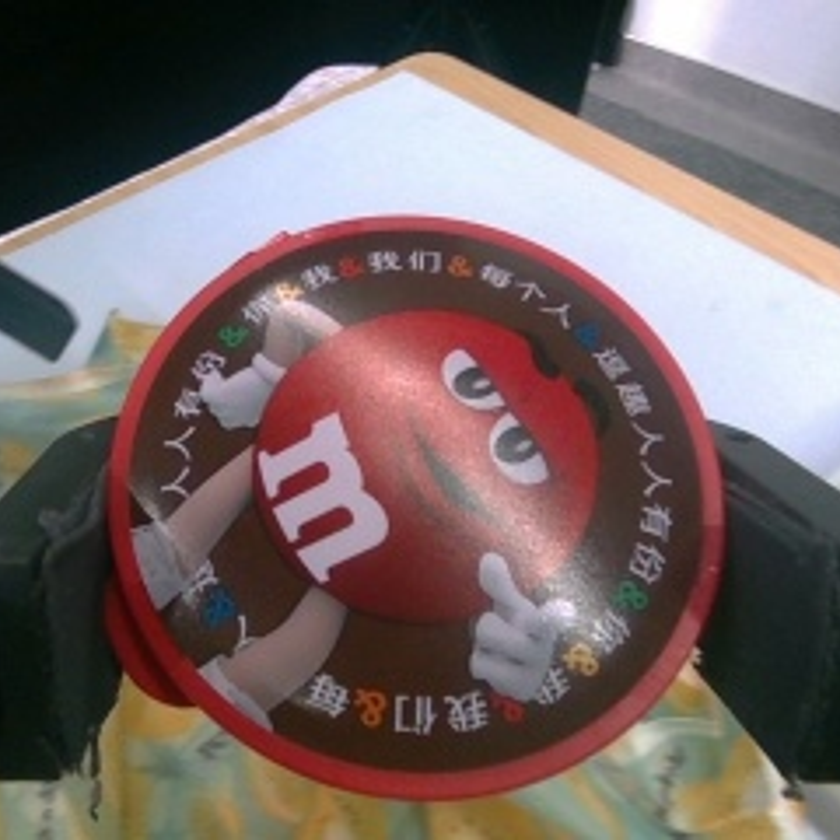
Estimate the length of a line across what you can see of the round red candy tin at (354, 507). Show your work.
True span ≈ 6.6 cm
Endpoints: (110, 507), (719, 507)
Span in the image = 719 − 110 = 609 px
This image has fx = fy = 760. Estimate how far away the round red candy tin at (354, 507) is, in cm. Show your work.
Distance from the camera = focal length × true span ÷ span in the image = 760 × 6.6 ÷ 609 = 8.2 cm
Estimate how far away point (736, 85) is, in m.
1.549
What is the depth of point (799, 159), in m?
1.476
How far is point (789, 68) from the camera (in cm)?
147.0
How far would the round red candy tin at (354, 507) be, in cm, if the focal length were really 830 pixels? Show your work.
Distance from the camera = focal length × true span ÷ span in the image = 830 × 6.6 ÷ 609 = 9.0 cm
